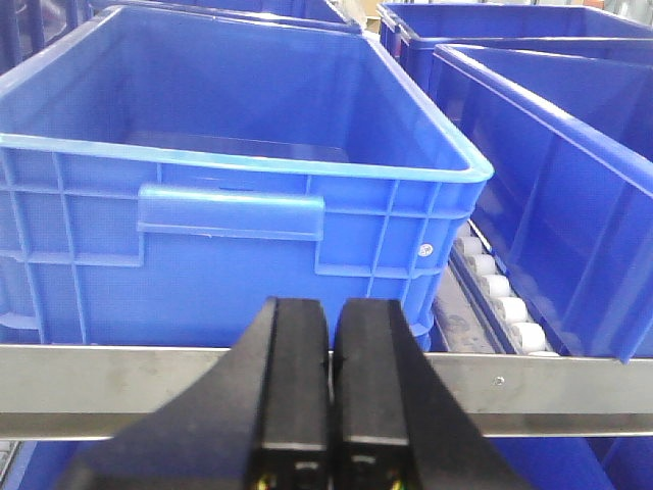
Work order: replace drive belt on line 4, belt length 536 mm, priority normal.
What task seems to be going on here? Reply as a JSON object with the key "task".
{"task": "picking items from or placing items into plastic bins with a gripper"}
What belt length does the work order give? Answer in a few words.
536 mm
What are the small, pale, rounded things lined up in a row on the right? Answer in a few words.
They look like conveyor rollers.
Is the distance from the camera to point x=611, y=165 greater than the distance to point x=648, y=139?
no
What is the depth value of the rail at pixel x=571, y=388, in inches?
15.6
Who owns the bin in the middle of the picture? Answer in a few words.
Can't tell from the photo.
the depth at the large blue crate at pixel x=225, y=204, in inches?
11.1
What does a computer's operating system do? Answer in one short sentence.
It manages the hardware and lets other programs run.
